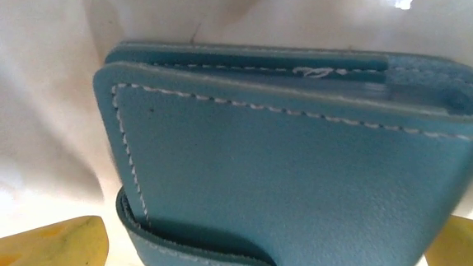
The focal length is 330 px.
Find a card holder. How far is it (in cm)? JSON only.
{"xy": [288, 187], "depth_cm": 6.1}
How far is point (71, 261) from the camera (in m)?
0.078
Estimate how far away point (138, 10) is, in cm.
6.2
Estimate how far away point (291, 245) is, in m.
0.070
